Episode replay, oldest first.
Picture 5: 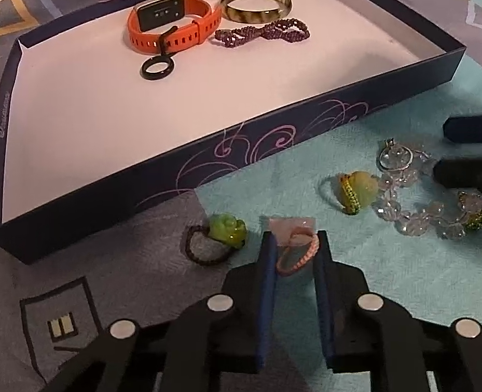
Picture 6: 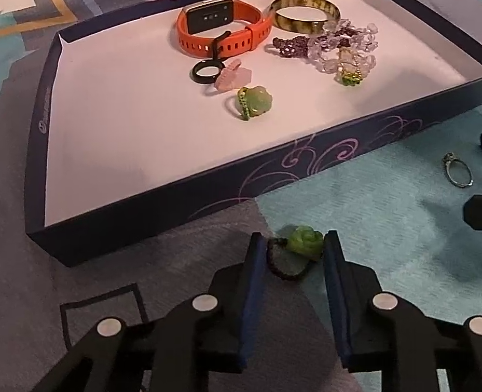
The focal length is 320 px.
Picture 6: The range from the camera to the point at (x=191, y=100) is 18.3 cm.
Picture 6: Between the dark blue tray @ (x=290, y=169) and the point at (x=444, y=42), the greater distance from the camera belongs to the point at (x=444, y=42).
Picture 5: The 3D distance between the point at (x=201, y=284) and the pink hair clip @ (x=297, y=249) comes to 4.1 cm.
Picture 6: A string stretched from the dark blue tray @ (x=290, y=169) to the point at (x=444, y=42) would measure 19.1 cm.
